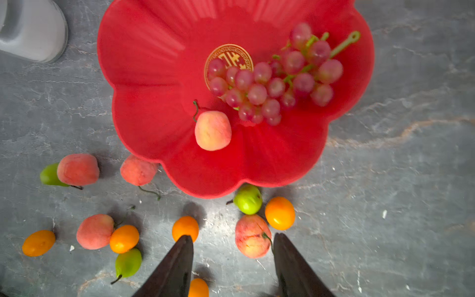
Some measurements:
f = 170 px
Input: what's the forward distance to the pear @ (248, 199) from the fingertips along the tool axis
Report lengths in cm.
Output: Looks like 7.6 centimetres.
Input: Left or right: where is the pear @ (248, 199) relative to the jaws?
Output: The pear @ (248, 199)? right.
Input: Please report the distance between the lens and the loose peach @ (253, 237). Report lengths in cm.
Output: That's 17.7 centimetres.
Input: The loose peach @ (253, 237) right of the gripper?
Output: Yep
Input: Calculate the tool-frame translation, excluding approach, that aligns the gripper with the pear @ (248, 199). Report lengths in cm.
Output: It's 1.9 centimetres right and 4.1 centimetres down in the gripper's frame.
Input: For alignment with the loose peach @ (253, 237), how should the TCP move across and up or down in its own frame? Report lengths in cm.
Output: Shift 2.4 centimetres right and 7.2 centimetres down.
